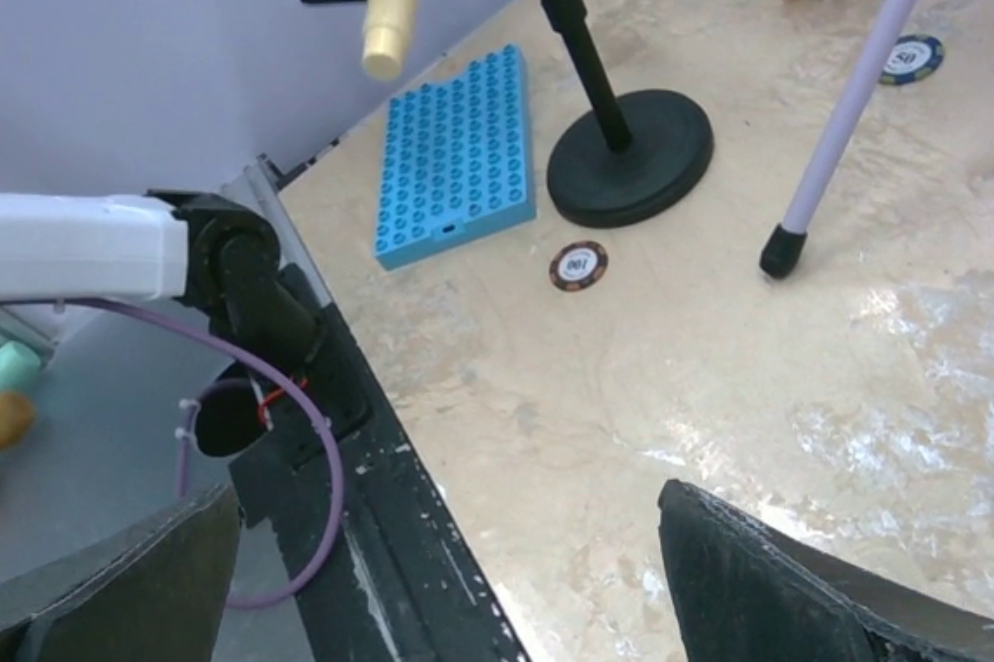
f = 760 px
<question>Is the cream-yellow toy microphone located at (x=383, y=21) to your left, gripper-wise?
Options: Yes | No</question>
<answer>Yes</answer>
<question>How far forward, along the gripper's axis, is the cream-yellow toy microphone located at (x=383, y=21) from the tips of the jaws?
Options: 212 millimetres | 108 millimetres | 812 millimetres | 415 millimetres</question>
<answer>415 millimetres</answer>
